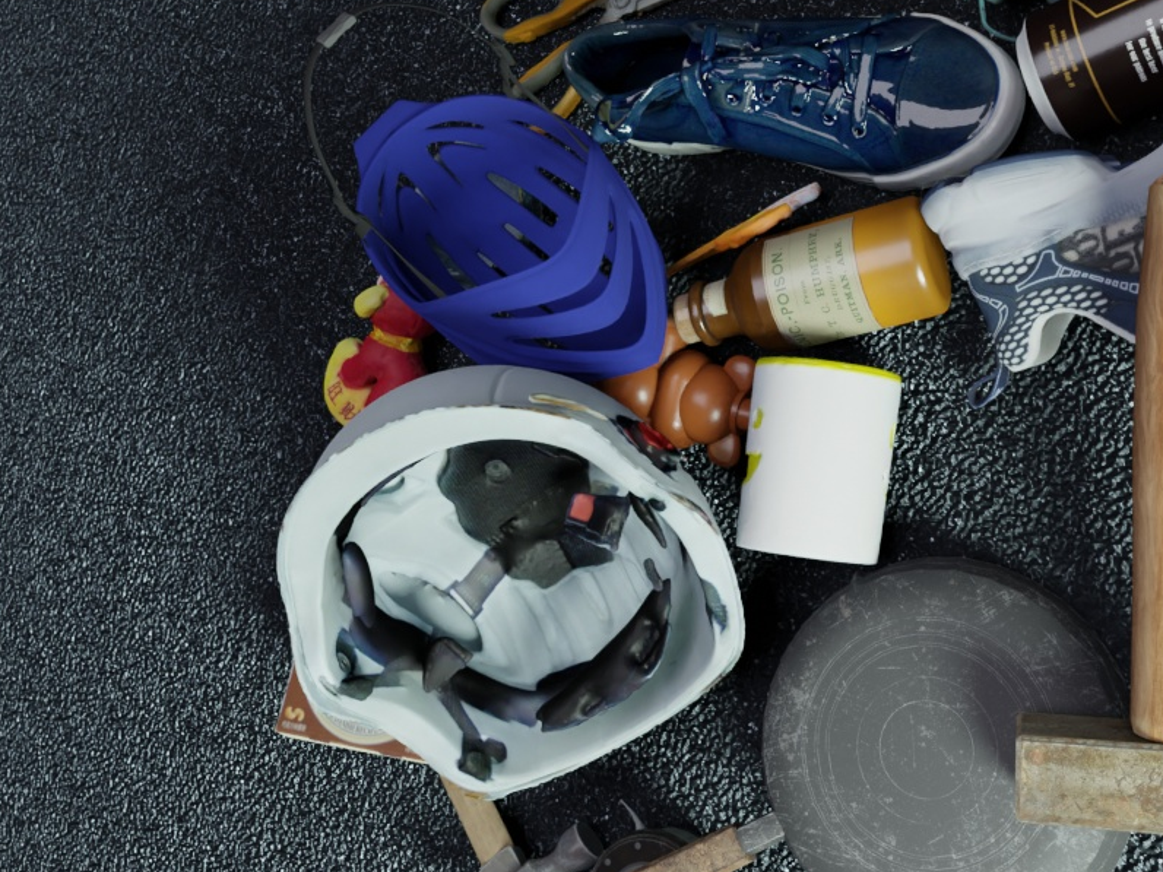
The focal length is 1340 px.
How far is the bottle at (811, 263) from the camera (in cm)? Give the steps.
Edges: (671, 319), (945, 251)
Actual size ~ 16.1 cm
Apparent size = sqrt((945 - 671)**2 + (319 - 251)**2) = 282 px
Depth = focal length * actual size / apparent size = 1340 * 16.1 / 282 = 76.5 cm
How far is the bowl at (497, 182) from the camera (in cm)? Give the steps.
Edges: (434, 146), (539, 255)
Actual size ~ 10.5 cm
Apparent size = sqrt((539 - 434)**2 + (255 - 146)**2) = 151 px
Depth = focal length * actual size / apparent size = 1340 * 10.5 / 151 = 93.2 cm
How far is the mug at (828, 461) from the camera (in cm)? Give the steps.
Edges: (831, 361), (806, 559)
Actual size ~ 11.2 cm
Apparent size = sqrt((831 - 806)**2 + (559 - 361)**2) = 200 px
Depth = focal length * actual size / apparent size = 1340 * 11.2 / 200 = 75.0 cm
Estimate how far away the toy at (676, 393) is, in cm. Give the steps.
Edges: (599, 384), (743, 450)
Actual size ~ 9.8 cm
Apparent size = sqrt((743 - 599)**2 + (450 - 384)**2) = 158 px
Depth = focal length * actual size / apparent size = 1340 * 9.8 / 158 = 83.1 cm
